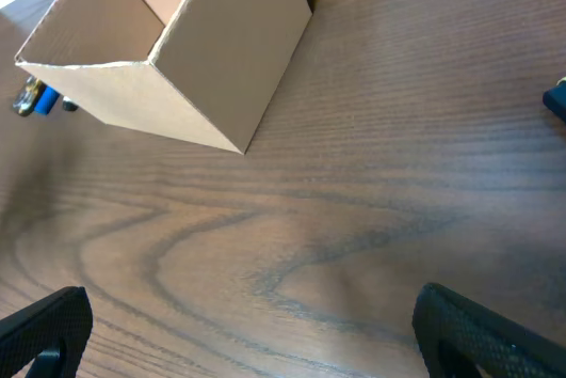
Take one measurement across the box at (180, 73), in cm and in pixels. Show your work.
True span: about 20.2 cm
Edge pixels: (30, 73), (283, 73)
Apparent span = 283 - 30 = 253 px
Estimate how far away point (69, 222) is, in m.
0.322
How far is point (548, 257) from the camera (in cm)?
14.5
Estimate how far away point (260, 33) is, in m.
0.237
